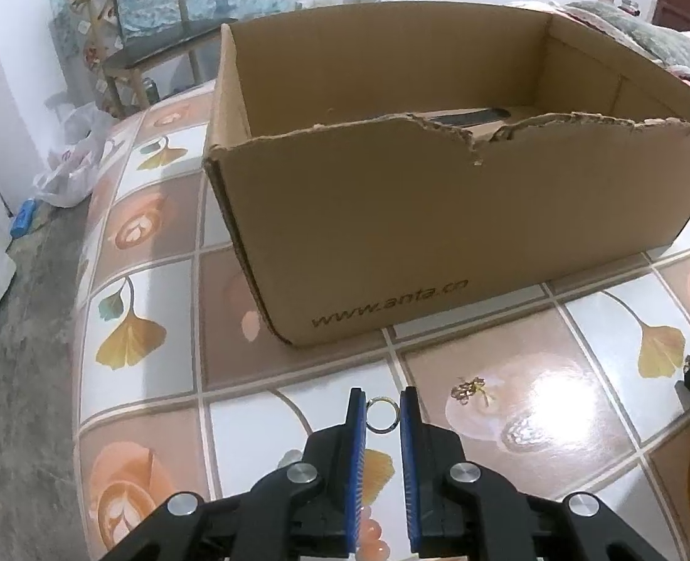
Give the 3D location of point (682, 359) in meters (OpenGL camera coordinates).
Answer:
(0.200, -0.044, -0.162)

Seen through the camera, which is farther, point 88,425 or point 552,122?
point 88,425

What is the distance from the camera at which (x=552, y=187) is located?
140mm

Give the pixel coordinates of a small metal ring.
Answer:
(382, 413)

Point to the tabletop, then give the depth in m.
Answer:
(142, 258), 0.242 m

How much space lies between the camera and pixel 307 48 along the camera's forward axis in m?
0.272

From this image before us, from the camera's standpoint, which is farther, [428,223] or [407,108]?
[407,108]

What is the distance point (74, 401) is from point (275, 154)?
0.197 m

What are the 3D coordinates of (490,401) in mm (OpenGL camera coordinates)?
(67, -56, -163)

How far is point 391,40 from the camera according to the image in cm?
28.0

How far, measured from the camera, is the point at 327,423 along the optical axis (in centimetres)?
16.4

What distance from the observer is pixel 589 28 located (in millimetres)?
237

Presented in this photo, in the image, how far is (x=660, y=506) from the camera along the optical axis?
11.4cm

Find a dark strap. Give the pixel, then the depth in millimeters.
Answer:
[468,118], 324 millimeters

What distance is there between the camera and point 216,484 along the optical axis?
0.488 ft

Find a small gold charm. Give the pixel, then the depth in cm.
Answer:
[468, 390], 16.8 cm

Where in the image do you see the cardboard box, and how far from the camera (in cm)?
(443, 208), 13.6 cm

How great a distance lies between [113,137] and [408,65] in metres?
0.386

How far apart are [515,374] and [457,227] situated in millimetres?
81

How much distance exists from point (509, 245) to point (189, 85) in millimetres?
1851

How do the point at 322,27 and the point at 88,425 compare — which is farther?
the point at 322,27

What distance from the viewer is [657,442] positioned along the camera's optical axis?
0.445 feet
